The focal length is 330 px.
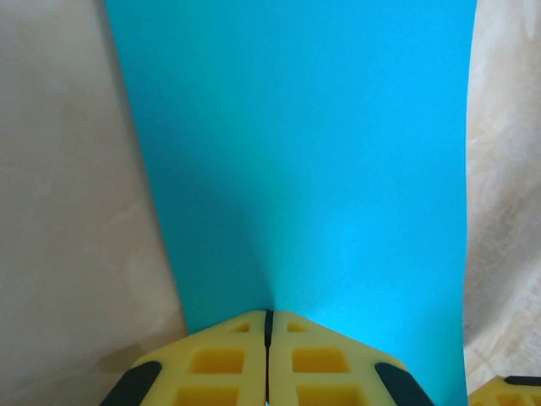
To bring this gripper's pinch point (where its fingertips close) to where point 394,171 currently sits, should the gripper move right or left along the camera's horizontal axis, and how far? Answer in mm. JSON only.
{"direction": "right", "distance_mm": 38}

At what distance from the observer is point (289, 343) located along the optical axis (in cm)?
7.1

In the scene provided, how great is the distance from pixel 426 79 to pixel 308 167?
45mm

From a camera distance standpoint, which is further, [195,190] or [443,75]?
[443,75]

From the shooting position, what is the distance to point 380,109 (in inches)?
3.41

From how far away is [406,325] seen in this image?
0.137 m

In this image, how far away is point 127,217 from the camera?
0.063m

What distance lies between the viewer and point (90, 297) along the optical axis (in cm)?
6.4

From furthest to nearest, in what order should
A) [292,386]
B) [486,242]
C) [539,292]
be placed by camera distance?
[539,292], [486,242], [292,386]

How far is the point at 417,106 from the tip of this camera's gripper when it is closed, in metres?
0.075

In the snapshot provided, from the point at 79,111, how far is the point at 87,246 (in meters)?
0.024

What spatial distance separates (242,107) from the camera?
0.066 m

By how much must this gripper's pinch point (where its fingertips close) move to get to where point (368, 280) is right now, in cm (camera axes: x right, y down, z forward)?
(3.3, -1.0, 1.7)

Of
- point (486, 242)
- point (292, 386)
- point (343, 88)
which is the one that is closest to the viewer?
point (292, 386)

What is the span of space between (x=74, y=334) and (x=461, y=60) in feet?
0.400

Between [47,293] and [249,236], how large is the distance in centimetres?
4.1

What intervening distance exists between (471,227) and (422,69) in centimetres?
8.3

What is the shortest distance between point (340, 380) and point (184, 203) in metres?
0.044

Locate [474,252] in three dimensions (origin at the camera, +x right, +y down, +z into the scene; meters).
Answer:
(0.097, 0.021, 0.152)

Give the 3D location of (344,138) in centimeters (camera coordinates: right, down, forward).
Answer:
(2.0, -1.7, 8.3)

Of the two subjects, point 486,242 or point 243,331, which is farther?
point 486,242

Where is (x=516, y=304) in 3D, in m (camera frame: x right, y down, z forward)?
(0.166, 0.065, 0.217)

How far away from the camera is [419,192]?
0.357 feet

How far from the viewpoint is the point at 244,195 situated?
74 millimetres

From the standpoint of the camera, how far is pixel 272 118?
0.071 meters

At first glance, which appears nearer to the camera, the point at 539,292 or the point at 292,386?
the point at 292,386

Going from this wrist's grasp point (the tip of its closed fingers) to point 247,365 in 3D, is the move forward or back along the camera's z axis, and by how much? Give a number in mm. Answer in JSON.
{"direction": "back", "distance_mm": 31}
